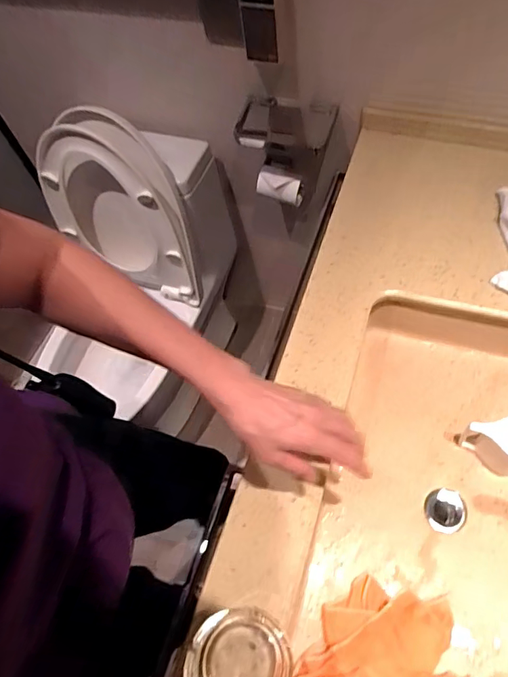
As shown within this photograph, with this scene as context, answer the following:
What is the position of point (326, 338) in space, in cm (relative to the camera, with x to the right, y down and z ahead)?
(11.8, -0.1, 71.1)

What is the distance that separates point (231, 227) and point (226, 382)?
1.049 m

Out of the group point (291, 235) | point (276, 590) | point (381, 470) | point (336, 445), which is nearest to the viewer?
point (336, 445)

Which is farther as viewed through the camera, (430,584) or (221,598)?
(430,584)

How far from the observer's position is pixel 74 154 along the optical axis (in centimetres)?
104.4

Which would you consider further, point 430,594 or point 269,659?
point 430,594

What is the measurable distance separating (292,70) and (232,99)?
0.825 feet

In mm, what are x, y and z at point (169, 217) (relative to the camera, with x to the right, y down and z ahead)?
(-186, -279, 1081)

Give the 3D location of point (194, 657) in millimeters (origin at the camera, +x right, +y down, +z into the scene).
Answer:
(-57, 321, 468)

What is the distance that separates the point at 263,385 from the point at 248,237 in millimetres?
1007

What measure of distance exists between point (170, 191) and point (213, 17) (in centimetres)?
34.7

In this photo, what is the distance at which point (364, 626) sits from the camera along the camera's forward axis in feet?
1.911

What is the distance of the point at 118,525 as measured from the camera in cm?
47.5

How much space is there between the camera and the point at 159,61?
1186 millimetres

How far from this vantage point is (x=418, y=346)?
800 millimetres

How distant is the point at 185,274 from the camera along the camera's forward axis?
1.156 meters

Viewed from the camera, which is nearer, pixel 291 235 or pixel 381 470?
pixel 381 470

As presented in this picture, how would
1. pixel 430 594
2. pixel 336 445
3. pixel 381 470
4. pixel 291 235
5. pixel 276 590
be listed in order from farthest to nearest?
pixel 291 235 → pixel 381 470 → pixel 430 594 → pixel 276 590 → pixel 336 445

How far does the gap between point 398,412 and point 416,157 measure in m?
0.550

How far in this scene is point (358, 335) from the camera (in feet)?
2.301

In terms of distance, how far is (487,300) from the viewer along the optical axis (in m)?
0.702

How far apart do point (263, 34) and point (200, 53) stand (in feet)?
0.981

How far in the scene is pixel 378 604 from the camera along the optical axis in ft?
1.955
